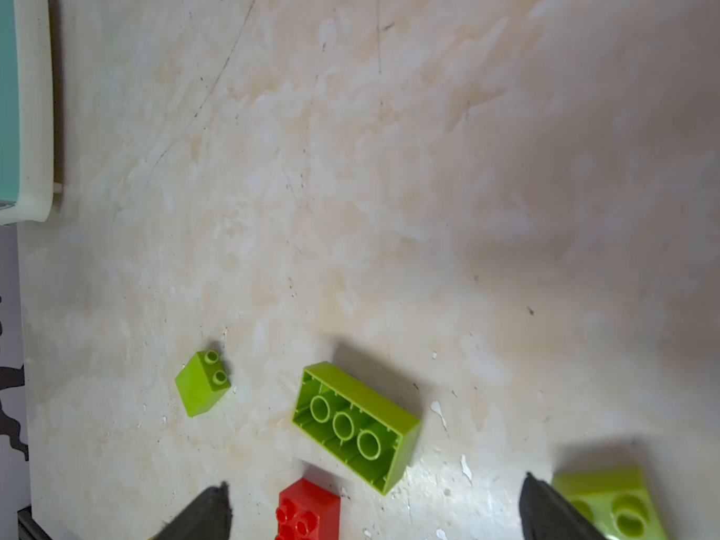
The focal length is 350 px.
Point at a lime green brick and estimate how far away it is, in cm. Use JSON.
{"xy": [202, 381], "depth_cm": 25.5}
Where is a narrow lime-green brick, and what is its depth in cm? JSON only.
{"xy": [367, 431], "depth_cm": 17.1}
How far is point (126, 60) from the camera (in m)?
0.326
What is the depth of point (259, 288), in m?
0.240
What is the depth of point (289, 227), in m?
0.223
